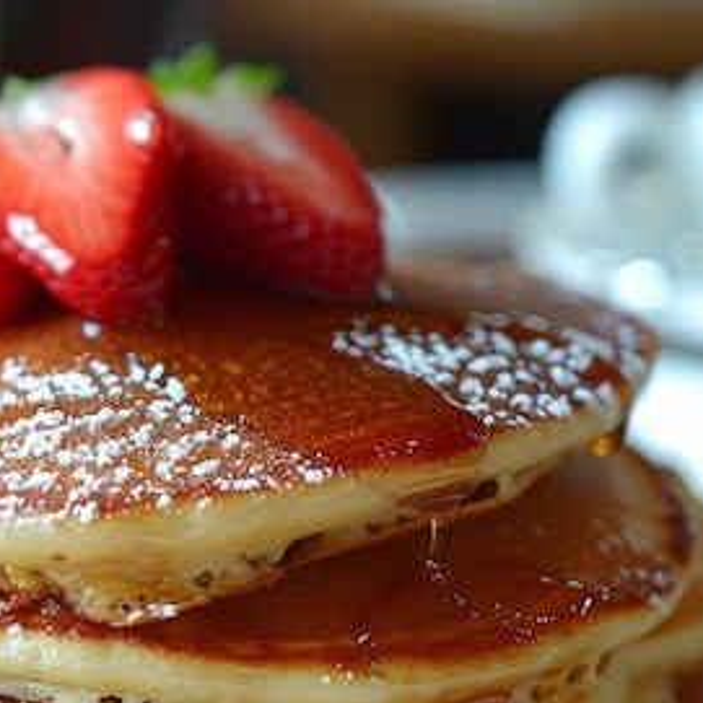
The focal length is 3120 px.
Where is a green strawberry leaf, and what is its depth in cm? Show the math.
Position in the image: (211, 73)
Edge pixels: (149, 71), (281, 76)
Span in the image = sqrt((281 - 149)^2 + (76 - 71)^2) = 132 px
Actual span ≈ 1.7 cm
Depth = focal length * actual span / span in the image = 3120 * 1.7 / 132 = 40.2 cm
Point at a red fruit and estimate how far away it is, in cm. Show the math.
Position in the image: (76, 188)
Edge pixels: (11, 84), (154, 315)
Span in the image = sqrt((154 - 11)^2 + (315 - 84)^2) = 272 px
Actual span ≈ 3.3 cm
Depth = focal length * actual span / span in the image = 3120 * 3.3 / 272 = 37.9 cm
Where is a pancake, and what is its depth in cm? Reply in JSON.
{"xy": [203, 621], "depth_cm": 34.6}
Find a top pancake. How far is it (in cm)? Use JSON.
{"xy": [172, 434], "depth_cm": 34.5}
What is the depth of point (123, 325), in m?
0.370
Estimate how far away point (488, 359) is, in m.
0.365
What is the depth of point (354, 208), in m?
0.385
